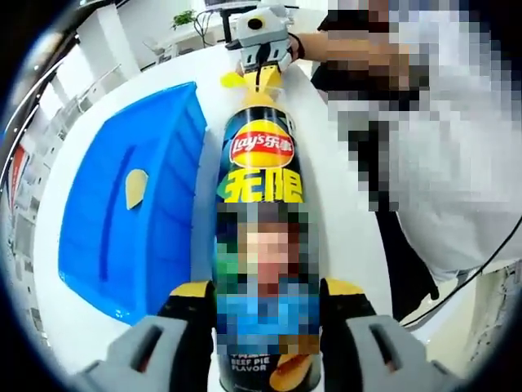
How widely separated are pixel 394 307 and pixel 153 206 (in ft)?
1.173

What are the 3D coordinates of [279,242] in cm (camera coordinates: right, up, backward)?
(0.6, -2.1, -8.0)

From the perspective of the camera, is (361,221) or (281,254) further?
(361,221)

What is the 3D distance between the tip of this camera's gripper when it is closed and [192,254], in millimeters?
70

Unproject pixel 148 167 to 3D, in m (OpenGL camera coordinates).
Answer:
(-0.157, 0.043, -0.188)

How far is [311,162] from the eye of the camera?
0.180 metres

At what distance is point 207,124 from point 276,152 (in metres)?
0.158

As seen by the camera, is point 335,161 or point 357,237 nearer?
point 357,237

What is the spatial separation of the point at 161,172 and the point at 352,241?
0.167 meters

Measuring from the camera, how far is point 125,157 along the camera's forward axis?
7.93 inches

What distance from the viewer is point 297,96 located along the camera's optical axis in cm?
23.5

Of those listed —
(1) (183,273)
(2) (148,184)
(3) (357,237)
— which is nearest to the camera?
(2) (148,184)

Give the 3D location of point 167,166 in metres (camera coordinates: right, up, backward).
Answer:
(-0.073, 0.024, -0.110)

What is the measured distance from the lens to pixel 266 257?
0.077 metres

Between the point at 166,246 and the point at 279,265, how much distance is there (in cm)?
8.0

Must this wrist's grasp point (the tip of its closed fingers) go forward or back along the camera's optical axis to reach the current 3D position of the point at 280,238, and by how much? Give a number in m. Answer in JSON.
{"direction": "back", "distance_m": 0.043}

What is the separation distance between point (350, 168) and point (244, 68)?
208 millimetres

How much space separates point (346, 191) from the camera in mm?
164

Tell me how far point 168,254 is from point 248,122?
0.357ft

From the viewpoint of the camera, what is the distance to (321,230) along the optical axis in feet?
0.489

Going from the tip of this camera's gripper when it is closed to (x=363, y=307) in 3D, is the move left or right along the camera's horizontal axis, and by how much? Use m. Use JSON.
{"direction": "right", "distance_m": 0.050}

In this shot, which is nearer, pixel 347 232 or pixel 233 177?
pixel 233 177

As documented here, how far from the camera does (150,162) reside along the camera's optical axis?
0.190m

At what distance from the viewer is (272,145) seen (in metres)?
0.105

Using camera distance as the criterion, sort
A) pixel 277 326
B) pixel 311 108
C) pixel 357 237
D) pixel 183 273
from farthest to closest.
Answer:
pixel 311 108 > pixel 357 237 > pixel 183 273 > pixel 277 326

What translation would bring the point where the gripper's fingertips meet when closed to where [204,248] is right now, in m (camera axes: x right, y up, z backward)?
(-0.055, 0.005, -0.023)

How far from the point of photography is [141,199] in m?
0.155
